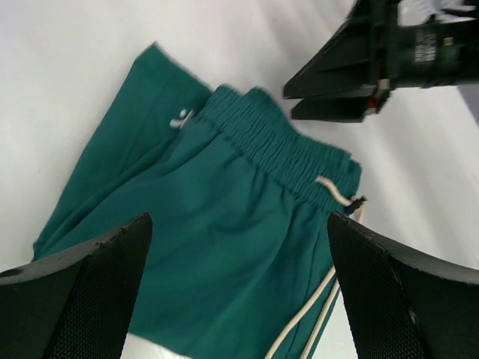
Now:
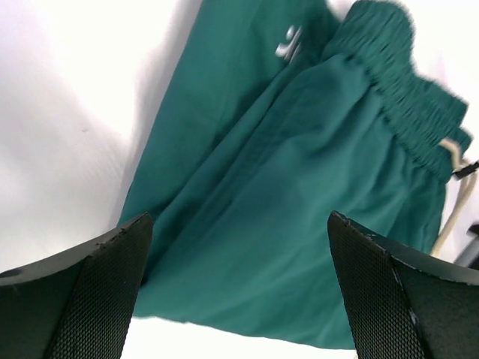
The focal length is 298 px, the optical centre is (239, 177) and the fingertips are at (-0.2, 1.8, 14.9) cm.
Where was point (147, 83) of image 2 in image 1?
[74, 142]
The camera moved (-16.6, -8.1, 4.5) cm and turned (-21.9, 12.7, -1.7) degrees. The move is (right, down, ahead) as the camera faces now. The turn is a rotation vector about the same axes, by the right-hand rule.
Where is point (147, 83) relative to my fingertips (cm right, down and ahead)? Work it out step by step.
Same point in image 1: (74, 142)
Lens distortion: small
With the camera's turn undone = (74, 142) rotated by (21.9, -12.7, 1.7) degrees = (-60, -14)
Shift in x = -60 − 147 = -207 px
Pixels from centre = -60 − 239 = -299 px
Depth = (focal length × move right − pixels from centre × move ahead) / shift = (298 × (-16.6) − (-299) × 4.5) / (-207) = (-4946.8 − (-1345.5)) / (-207) = -3601.3 / (-207) = 17.4 cm
Right of the camera = (x − centre x) × depth / focal length = (147 − 239) × 17.4 / 298 = -5.4 cm
Down from the camera = (y − centre y) × depth / focal length = (83 − 177) × 17.4 / 298 = -5.5 cm
Offset = (right, down, depth) − fingertips = (-5.4, -5.5, 17.4) − (-0.2, 1.8, 14.9) = (-5.2, -7.3, 2.5) cm
Would closing now pinch that exact spot? no
